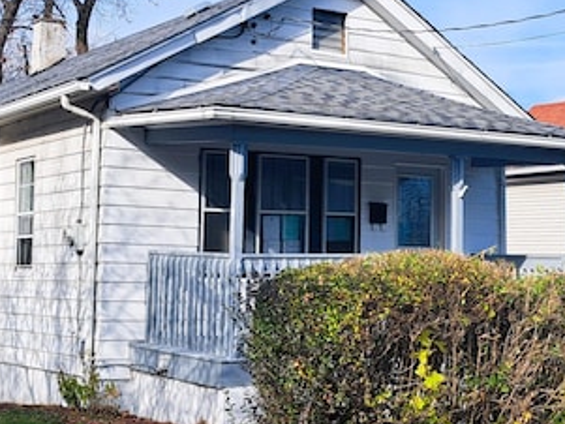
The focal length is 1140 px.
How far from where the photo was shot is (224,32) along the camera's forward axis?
1447cm

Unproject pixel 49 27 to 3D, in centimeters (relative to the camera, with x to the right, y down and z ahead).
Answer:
(-399, -318, 1984)

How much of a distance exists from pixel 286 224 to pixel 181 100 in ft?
7.37

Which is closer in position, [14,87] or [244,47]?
[244,47]

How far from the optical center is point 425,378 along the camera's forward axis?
6.31 metres

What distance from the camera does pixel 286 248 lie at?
569 inches

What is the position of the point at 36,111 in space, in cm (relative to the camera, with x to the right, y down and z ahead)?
(-317, -130, 1500)

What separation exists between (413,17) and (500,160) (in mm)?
2414

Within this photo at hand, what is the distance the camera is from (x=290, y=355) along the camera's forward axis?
678 cm

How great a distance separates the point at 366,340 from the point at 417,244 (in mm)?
9845

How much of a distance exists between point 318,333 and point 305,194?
816 cm

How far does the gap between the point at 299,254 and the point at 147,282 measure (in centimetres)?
180

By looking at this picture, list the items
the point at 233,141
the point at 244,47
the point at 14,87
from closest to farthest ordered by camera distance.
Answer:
the point at 233,141, the point at 244,47, the point at 14,87

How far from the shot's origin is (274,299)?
7062 millimetres

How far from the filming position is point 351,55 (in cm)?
1581

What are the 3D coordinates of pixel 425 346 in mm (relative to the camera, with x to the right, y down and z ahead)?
(795, 747, 6367)

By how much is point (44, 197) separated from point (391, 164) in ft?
15.0

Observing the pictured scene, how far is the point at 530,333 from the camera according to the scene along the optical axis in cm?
664

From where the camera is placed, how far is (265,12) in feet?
48.8

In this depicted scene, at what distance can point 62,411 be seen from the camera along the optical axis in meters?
13.0

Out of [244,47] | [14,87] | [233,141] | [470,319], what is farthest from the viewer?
[14,87]

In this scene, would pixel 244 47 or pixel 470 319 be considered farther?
pixel 244 47
